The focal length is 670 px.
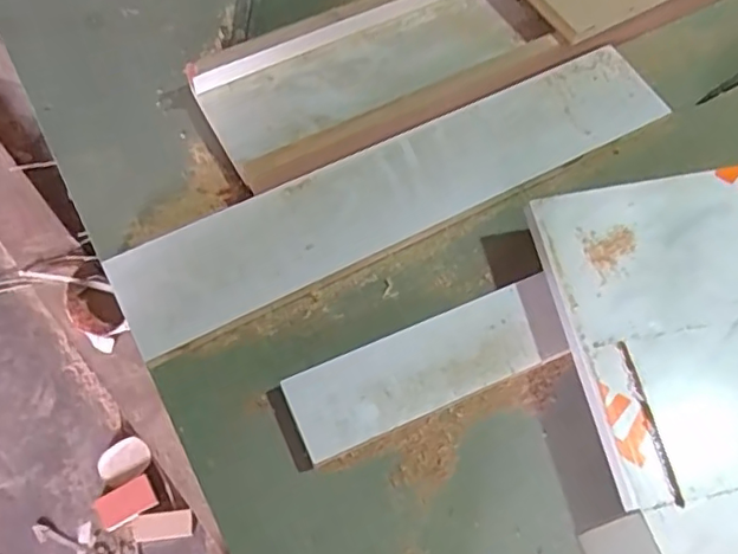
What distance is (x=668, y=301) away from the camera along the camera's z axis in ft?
1.797

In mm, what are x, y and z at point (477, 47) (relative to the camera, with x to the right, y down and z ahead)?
(115, -243, 718)

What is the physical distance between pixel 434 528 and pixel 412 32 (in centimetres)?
50.6

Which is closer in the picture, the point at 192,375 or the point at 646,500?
the point at 646,500

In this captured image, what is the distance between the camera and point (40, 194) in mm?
1604

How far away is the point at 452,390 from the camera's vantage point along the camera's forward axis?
545mm

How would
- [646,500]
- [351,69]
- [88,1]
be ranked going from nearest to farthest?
1. [646,500]
2. [351,69]
3. [88,1]

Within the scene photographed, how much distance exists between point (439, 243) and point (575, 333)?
6.03 inches

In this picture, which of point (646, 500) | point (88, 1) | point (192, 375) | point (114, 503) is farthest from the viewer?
point (114, 503)

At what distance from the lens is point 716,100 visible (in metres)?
0.732

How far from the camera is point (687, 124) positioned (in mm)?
710

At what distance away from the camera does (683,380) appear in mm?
521

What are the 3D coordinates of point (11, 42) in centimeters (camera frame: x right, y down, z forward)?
(-41.3, -27.1, 77.9)

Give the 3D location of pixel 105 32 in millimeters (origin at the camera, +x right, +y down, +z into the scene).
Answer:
(-303, -281, 776)

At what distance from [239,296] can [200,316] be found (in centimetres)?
3.7

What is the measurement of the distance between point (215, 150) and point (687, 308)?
0.449 metres

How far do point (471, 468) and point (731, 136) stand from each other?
1.496 ft

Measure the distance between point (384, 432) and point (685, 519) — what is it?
0.737ft

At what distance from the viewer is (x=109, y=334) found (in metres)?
1.423

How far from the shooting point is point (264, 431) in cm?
54.2

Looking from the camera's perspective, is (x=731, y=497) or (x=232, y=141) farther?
(x=232, y=141)

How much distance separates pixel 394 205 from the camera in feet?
2.039

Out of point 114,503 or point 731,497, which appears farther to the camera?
point 114,503
